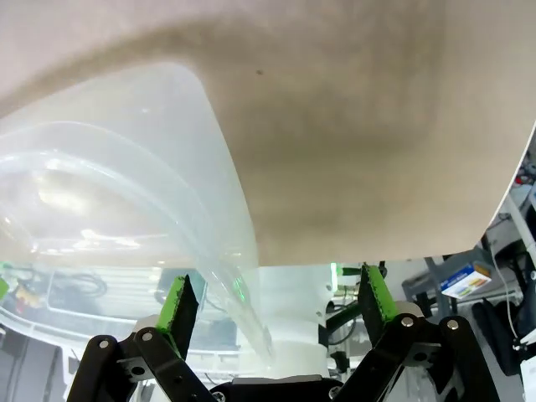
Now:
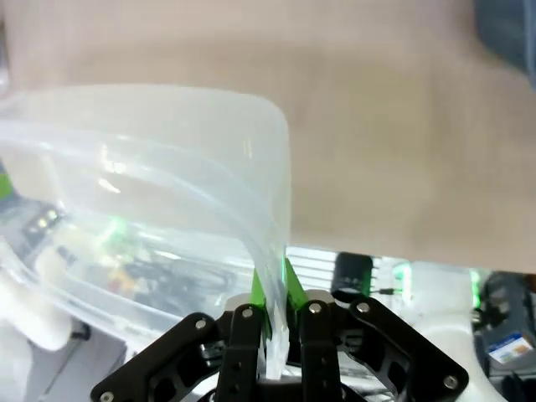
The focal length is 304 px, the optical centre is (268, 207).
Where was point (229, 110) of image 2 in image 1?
out of view
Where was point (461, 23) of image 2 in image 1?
out of view
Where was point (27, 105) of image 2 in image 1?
out of view
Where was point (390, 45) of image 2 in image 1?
out of view
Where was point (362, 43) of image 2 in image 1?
out of view
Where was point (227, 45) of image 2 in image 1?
out of view
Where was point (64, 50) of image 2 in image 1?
out of view
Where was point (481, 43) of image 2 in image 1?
out of view
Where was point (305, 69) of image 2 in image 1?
out of view
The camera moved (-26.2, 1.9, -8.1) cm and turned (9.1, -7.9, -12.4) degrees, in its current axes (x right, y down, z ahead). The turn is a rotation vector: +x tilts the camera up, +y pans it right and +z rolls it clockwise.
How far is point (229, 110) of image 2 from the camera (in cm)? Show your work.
Same point in image 1: out of view, so can't triangulate
Depth ≈ 30.0 cm
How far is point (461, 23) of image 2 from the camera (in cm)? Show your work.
Same point in image 1: out of view, so can't triangulate
Depth ≈ 19.4 cm
